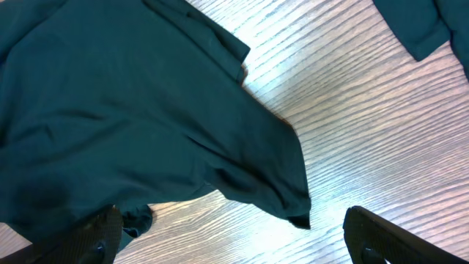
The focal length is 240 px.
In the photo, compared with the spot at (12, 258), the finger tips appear higher.
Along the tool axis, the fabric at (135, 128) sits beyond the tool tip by 0.225 m.
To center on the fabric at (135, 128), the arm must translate left.
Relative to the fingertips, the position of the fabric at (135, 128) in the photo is higher.
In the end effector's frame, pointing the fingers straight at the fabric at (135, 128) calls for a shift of 0.134 m to the left and 0.061 m down.
